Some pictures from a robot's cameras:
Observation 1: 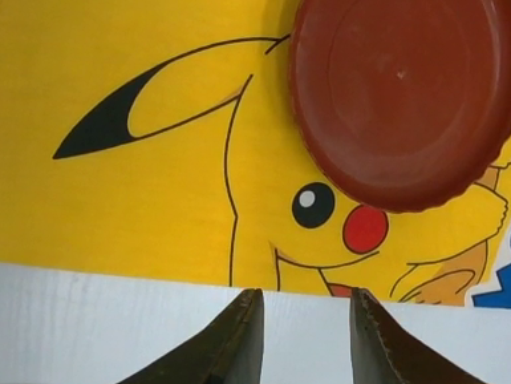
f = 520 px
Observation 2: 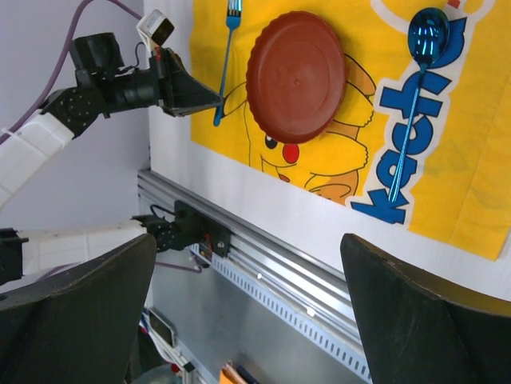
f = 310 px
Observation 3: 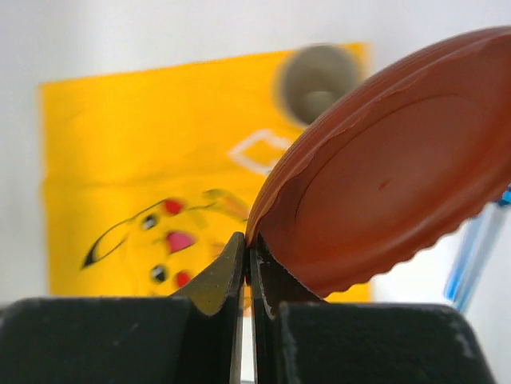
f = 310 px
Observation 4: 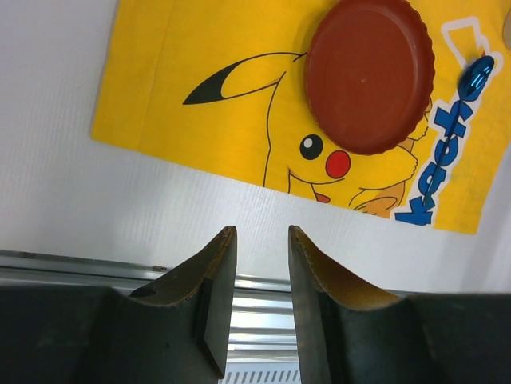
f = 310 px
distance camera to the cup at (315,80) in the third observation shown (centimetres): 37.1
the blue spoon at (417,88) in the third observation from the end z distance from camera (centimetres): 33.8
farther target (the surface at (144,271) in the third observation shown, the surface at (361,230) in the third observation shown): surface at (144,271) in the third observation shown
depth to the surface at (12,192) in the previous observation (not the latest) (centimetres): 57.6
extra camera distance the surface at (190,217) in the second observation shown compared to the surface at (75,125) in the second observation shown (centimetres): 23.2
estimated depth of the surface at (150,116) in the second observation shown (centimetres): 77.2
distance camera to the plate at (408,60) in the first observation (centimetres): 32.5
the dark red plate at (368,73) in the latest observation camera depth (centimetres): 36.2
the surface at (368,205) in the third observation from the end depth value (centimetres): 41.2
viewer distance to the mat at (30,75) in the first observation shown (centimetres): 26.0
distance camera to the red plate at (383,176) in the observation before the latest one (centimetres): 17.7
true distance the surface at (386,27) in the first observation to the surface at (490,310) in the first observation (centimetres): 23.9
